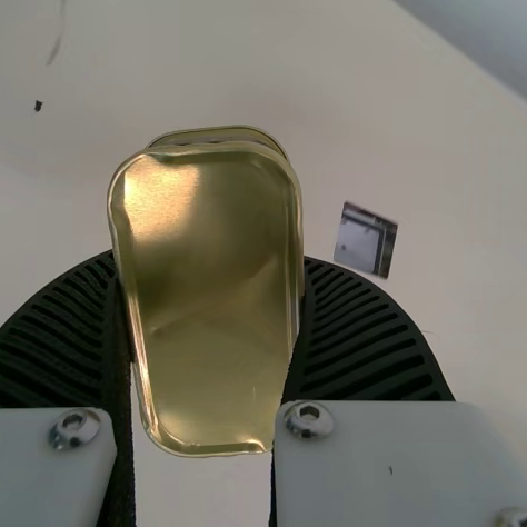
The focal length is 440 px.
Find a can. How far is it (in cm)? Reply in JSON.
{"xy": [204, 205], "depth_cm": 10.8}
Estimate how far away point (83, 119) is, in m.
0.269
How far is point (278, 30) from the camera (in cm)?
33.8
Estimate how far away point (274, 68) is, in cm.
33.5
